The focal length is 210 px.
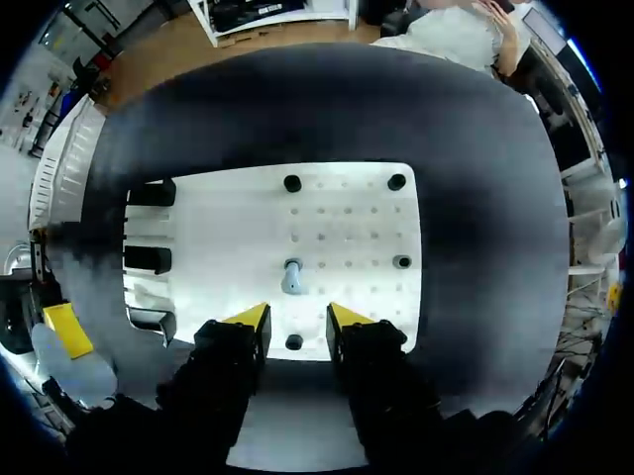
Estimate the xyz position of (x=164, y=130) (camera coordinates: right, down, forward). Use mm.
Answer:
(-173, -124, 193)

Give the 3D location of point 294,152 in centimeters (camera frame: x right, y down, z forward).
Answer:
(-0.9, -6.7, 17.2)

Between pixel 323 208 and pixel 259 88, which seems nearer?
pixel 323 208

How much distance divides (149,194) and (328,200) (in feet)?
0.53

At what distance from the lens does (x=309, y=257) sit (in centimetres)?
15.5

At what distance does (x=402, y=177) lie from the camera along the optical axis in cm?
14.4

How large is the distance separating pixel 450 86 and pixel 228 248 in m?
0.32

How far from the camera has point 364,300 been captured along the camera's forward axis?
148mm

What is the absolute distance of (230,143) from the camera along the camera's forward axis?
0.18 meters

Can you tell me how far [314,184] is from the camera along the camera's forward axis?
0.526 feet

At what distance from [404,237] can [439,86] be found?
20.1cm

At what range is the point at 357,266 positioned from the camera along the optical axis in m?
0.15

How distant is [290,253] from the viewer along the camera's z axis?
15.6 centimetres

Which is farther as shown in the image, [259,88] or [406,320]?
[259,88]

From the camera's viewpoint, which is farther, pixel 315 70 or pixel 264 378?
pixel 315 70

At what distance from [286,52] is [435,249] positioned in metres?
0.28

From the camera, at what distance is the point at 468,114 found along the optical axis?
0.536 ft

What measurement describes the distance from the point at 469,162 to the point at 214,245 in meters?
0.26

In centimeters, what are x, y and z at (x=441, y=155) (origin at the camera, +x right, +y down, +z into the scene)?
(13.0, -7.2, 16.1)

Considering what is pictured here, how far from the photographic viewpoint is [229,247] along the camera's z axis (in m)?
0.16

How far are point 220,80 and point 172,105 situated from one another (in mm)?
72
